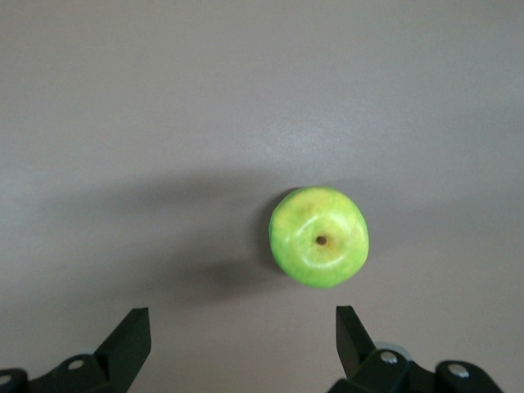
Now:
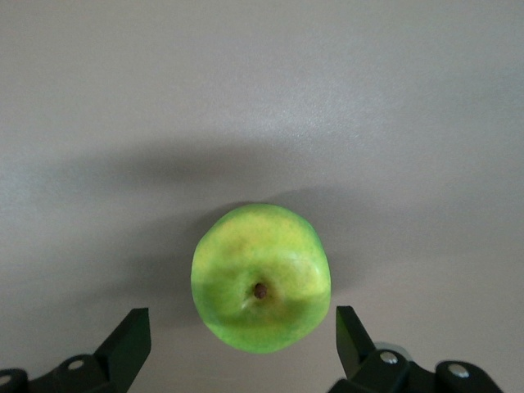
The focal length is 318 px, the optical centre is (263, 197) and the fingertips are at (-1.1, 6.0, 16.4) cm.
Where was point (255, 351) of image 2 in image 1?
[318, 284]
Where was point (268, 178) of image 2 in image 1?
[318, 169]
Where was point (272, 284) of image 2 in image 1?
[330, 235]
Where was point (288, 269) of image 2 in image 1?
[342, 224]
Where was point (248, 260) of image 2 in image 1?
[315, 218]
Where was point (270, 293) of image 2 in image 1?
[328, 242]
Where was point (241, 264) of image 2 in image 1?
[310, 220]
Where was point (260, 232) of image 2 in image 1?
[322, 199]
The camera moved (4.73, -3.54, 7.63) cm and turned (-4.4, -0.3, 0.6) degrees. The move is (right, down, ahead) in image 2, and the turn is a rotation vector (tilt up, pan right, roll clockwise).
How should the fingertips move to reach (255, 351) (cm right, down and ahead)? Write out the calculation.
Match in image 1: (318, 284)
Lens distortion: small
With the camera's turn undone = (318, 284) rotated by (4.4, 0.3, -0.6) degrees = (319, 258)
Shift in y = 258 − 351 = -93 px
Pixels from centre = 258 − 197 = 61 px
Depth = (focal length × move down − pixels from centre × move ahead) ÷ shift = (318 × (-3.54) − 61 × 7.63) ÷ (-93) = (-1125.72 − 465.43) ÷ (-93) = -1591.15 ÷ (-93) = 17.1 cm
Right of the camera = (x − centre x) × depth ÷ focal length = (255 − 263) × 17.1 ÷ 318 = -0.4 cm
Down from the camera = (y − centre y) × depth ÷ focal length = (351 − 197) × 17.1 ÷ 318 = 8.3 cm
Offset = (right, down, depth) − fingertips = (-0.4, 8.3, 17.1) − (-1.1, 6.0, 16.4) = (0.7, 2.3, 0.7) cm
Would closing now pinch that exact spot? no
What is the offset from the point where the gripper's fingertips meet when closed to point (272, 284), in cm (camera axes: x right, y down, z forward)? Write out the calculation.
Match in image 1: (330, 235)
Lens distortion: small
With the camera's turn undone = (330, 235) rotated by (4.4, 0.3, -0.6) degrees = (332, 210)
Shift in y = 210 − 284 = -74 px
Pixels from centre = 210 − 197 = 13 px
Depth = (focal length × move down − pixels from centre × move ahead) ÷ shift = (318 × (-3.54) − 13 × 7.63) ÷ (-74) = (-1125.72 − 99.19) ÷ (-74) = -1224.91 ÷ (-74) = 16.6 cm
Right of the camera = (x − centre x) × depth ÷ focal length = (272 − 263) × 16.6 ÷ 318 = 0.5 cm
Down from the camera = (y − centre y) × depth ÷ focal length = (284 − 197) × 16.6 ÷ 318 = 4.5 cm
Offset = (right, down, depth) − fingertips = (0.5, 4.5, 16.6) − (-1.1, 6.0, 16.4) = (1.6, -1.5, 0.2) cm
Would closing now pinch that exact spot? maybe
